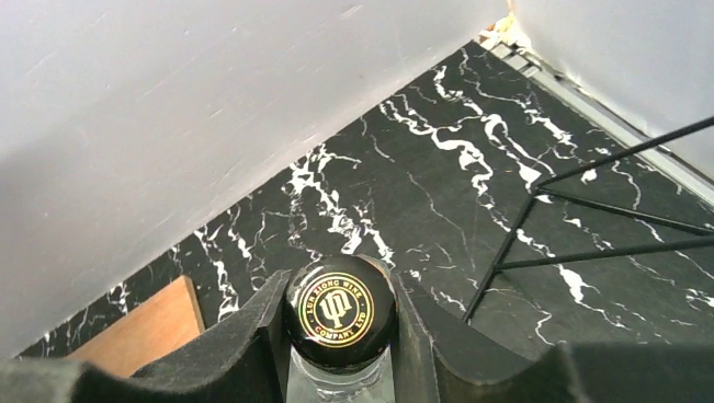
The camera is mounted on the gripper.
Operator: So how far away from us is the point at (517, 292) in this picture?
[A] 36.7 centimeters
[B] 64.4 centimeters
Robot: A
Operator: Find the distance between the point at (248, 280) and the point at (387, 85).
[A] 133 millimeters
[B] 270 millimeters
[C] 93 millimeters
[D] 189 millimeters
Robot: B
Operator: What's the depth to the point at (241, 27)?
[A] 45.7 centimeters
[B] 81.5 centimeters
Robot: A
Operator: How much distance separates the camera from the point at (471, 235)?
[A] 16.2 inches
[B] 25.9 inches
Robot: A
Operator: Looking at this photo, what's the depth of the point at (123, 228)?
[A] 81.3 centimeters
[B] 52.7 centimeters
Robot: B
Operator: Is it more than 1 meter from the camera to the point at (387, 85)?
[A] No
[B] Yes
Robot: A
